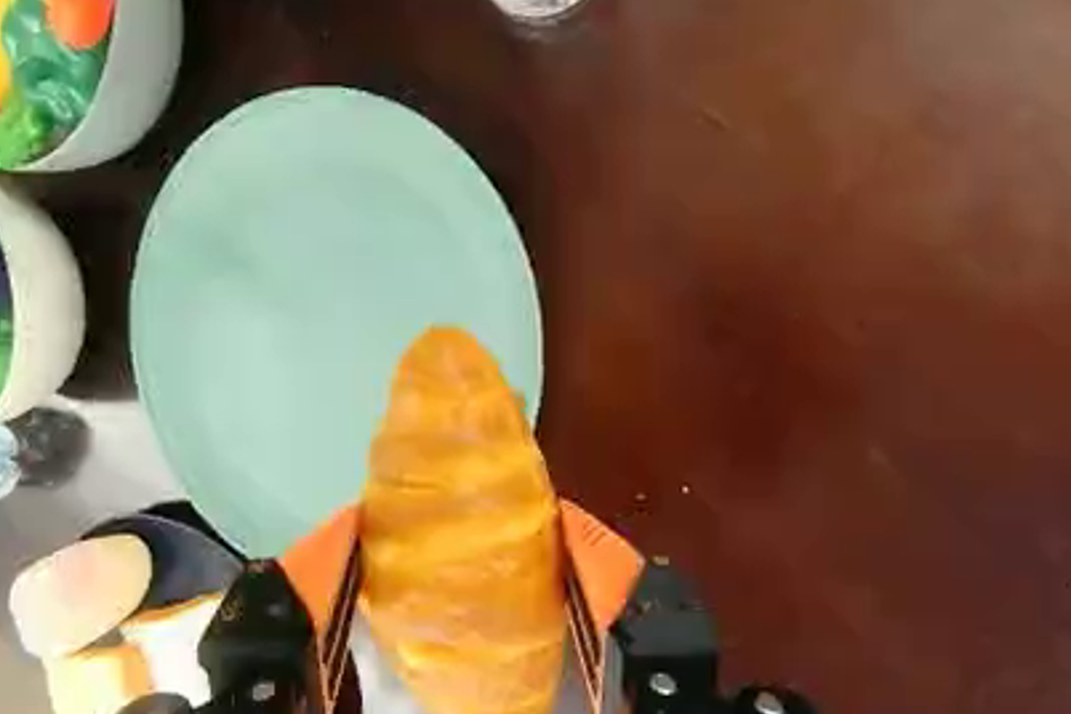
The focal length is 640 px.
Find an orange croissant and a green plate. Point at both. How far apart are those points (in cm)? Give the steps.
Orange croissant: pixel (462, 507), depth ≈ 16.7 cm
Green plate: pixel (323, 227), depth ≈ 32.1 cm
Offset in the image plane ≈ 14.2 cm
Depth offset = 32.1 − 16.7 = 15.4 cm
Straight-line distance = √(offset in the image plane² + depth offset²) = √(14.2² + 15.4²) = 20.9 cm
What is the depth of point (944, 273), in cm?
22.7
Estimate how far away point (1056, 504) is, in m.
0.224
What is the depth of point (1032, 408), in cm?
22.3
